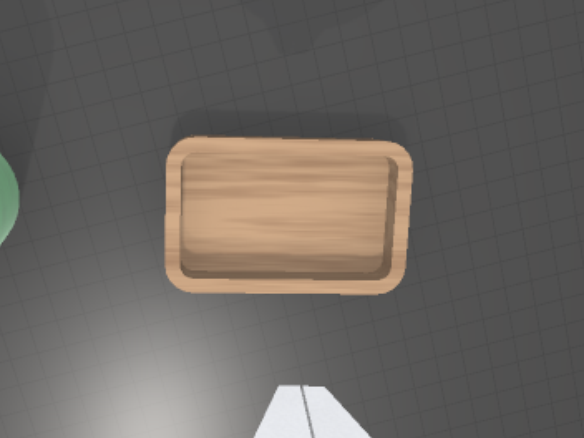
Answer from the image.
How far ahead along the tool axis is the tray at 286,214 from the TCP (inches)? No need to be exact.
4 inches in the pointing direction.

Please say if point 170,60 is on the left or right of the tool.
That's left.

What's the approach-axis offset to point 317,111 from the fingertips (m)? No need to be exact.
0.12 metres along the approach axis.

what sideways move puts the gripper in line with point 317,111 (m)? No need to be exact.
Close to 0.02 metres right.

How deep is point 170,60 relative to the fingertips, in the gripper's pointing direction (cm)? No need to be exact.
Roughly 12 centimetres.

